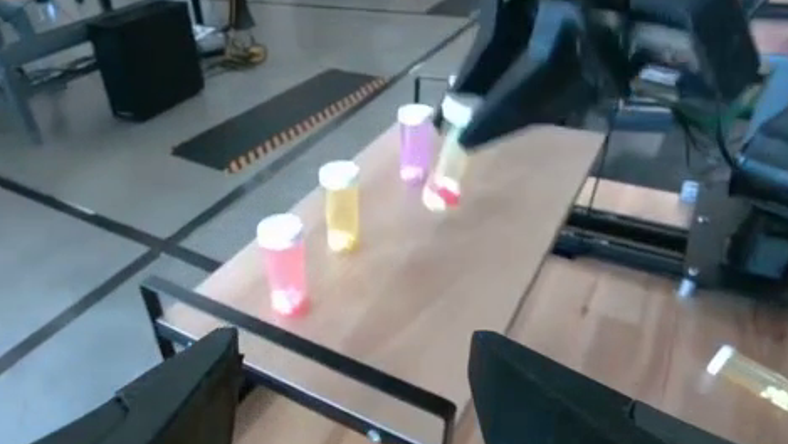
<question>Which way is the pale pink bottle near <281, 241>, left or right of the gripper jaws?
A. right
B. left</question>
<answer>B</answer>
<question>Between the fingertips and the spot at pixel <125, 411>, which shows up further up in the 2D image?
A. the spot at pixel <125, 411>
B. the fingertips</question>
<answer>B</answer>
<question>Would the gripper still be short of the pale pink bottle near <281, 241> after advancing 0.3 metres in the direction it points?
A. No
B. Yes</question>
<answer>A</answer>
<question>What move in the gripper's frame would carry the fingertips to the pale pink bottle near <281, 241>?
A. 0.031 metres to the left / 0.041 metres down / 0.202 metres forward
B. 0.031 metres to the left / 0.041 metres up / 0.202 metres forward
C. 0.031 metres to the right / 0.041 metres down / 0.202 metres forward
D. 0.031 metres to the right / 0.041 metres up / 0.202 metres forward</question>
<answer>A</answer>
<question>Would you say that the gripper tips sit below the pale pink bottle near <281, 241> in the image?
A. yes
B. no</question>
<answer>A</answer>
